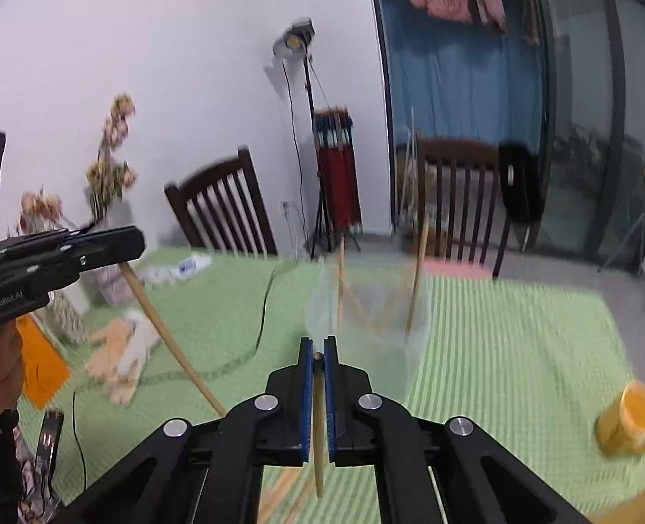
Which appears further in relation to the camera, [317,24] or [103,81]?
[317,24]

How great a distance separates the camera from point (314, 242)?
81.41 inches

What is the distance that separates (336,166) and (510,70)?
7.007ft

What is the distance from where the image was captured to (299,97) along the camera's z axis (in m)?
1.547

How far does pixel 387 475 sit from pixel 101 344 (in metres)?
0.739

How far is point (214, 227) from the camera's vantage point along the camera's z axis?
993 millimetres

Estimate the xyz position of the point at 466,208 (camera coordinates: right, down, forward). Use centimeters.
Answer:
(68.9, -25.8, 126.5)

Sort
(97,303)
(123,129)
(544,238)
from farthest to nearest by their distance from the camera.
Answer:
(544,238) > (97,303) > (123,129)

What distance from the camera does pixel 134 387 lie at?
0.443 meters

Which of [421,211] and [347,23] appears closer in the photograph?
[421,211]

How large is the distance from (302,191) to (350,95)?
0.712 metres

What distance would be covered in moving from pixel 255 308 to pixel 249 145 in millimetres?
1069

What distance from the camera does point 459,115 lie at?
7.962ft

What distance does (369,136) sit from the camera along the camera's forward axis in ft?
5.638

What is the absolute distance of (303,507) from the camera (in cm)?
27.0

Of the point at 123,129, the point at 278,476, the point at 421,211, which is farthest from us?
the point at 421,211

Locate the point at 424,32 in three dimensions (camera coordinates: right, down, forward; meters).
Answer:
(0.971, -2.183, 2.025)

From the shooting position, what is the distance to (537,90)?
1846 millimetres

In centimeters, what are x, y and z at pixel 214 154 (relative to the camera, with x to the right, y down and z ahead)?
(-47.1, -47.4, 116.9)

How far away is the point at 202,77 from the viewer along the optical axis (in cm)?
99.1

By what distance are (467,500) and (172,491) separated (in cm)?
6.6

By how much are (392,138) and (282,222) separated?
90.6 centimetres
